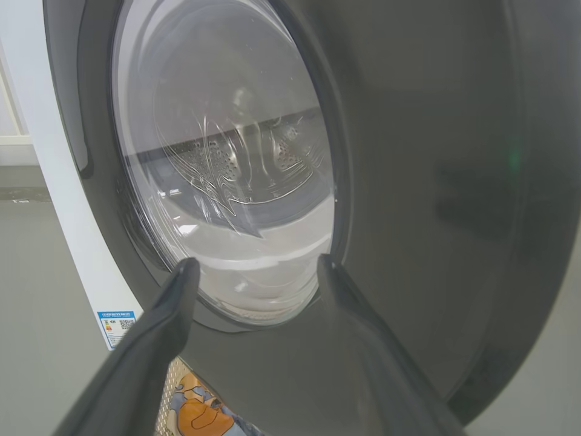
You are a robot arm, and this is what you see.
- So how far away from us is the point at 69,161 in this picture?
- 370 millimetres, roughly.
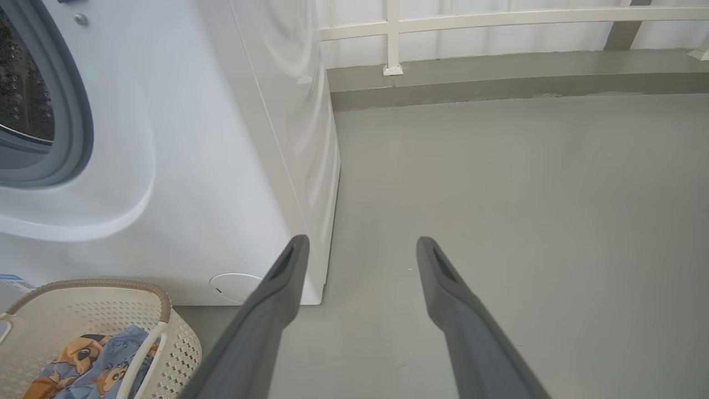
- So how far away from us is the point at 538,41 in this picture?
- 996 millimetres, roughly.
